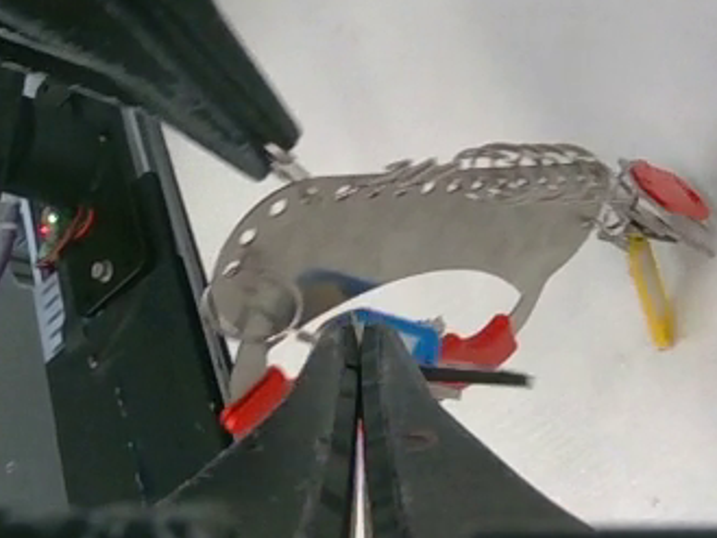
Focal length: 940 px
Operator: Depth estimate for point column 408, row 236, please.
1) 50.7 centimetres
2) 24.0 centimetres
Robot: 2
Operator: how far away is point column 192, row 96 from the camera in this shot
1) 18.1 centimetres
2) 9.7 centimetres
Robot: 1
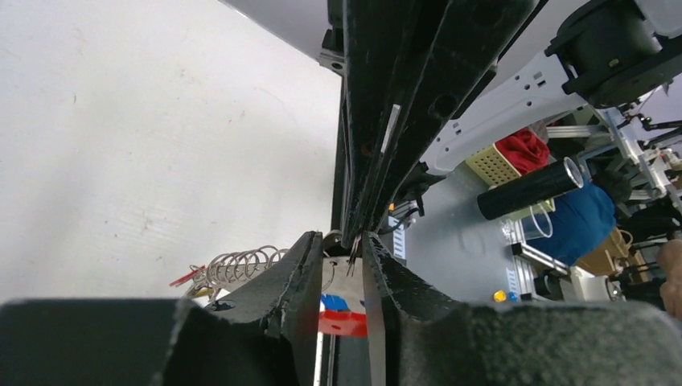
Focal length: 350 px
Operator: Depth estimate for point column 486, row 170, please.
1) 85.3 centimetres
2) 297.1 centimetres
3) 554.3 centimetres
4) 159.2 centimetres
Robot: 1
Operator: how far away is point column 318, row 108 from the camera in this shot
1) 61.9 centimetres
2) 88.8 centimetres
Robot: 1
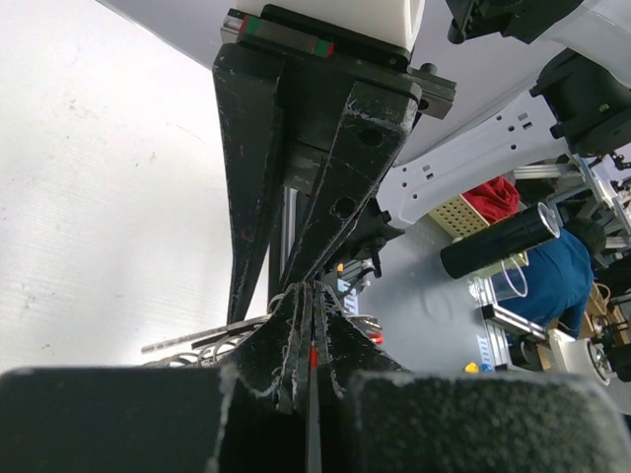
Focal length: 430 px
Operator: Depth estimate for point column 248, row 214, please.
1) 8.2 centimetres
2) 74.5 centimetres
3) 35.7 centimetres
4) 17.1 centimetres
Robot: 4
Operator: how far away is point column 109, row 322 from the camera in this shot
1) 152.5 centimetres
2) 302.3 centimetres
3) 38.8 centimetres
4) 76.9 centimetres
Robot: 3
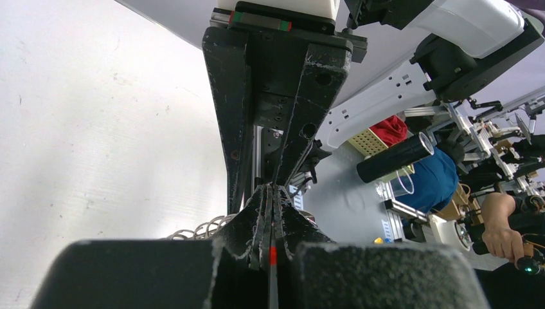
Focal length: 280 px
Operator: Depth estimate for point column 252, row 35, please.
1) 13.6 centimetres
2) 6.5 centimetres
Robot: 1
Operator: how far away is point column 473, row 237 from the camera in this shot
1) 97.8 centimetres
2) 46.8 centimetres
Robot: 1
